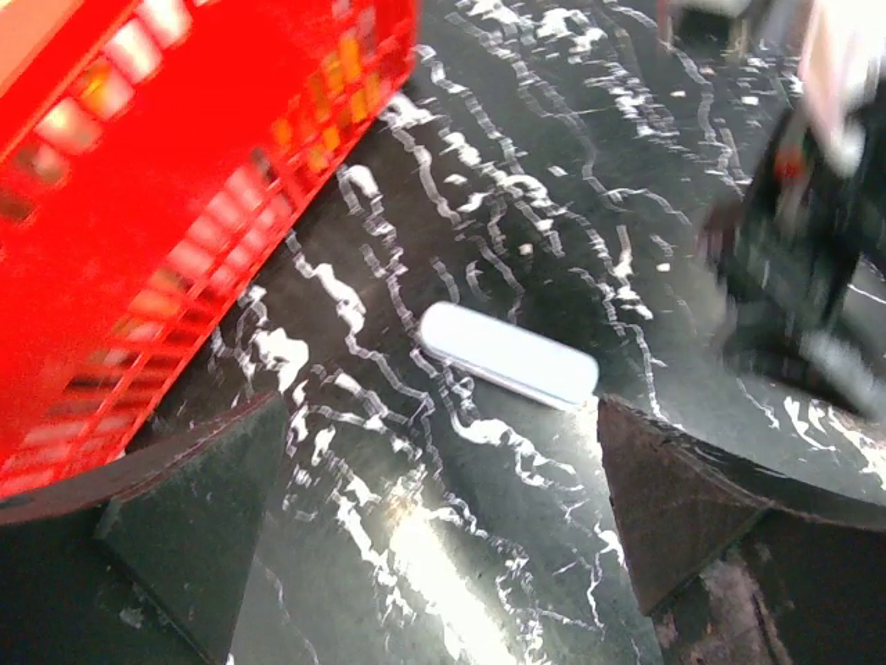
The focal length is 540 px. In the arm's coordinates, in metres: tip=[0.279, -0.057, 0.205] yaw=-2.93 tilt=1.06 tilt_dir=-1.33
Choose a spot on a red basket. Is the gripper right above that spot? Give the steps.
Red basket: pixel (173, 130)
Spot straight below the gripper: (457, 428)
Error right in the image ≈ -0.104 m
Error up in the image ≈ 0.105 m
Image right, in the arm's axes = (cos(yaw), sin(yaw)) = (cos(-2.93), sin(-2.93)) = (-0.978, -0.210)
Image up, in the arm's axes = (-sin(yaw), cos(yaw)) = (0.210, -0.978)
Move = error right × image right + error up × image up = -0.104 × (-0.978, -0.210) + 0.105 × (0.210, -0.978) = (0.124, -0.081) m
Goal = tip + move = (0.279, -0.057) + (0.124, -0.081) = (0.403, -0.138) m
Distance to move = √(0.124² + (-0.081)²) = 0.148 m
Lined up (within 0.02 m)? 0.148 ≥ 0.02, so no
